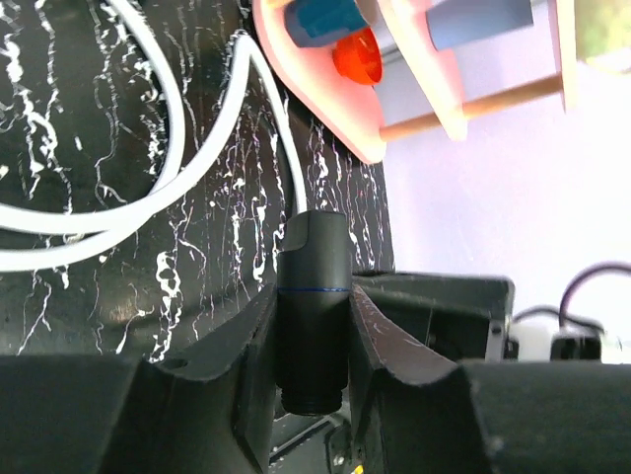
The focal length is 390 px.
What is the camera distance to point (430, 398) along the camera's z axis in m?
0.04

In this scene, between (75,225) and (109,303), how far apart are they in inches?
3.20

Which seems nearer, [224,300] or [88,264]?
[88,264]

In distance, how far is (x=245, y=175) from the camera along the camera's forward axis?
475mm

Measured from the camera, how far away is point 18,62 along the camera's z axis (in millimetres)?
281

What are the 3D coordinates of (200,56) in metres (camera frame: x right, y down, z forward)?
(-0.133, -0.210, 0.436)

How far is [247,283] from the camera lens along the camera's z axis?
1.479 feet

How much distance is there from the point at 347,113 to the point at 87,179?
18.55 inches

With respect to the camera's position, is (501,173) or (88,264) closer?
(88,264)

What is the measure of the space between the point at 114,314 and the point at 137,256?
0.175 ft

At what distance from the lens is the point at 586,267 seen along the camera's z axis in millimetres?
701

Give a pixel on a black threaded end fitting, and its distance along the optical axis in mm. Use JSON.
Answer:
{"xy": [312, 404], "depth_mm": 115}

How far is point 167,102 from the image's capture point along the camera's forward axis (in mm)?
380

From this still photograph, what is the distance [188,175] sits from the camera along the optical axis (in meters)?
0.29

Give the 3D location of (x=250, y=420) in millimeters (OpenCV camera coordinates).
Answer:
(-13, 36, 76)

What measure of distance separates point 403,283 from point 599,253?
65.0 centimetres

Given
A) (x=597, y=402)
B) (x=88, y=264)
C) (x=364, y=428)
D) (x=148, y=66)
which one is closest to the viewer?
(x=597, y=402)

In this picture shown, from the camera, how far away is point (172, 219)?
1.232 feet
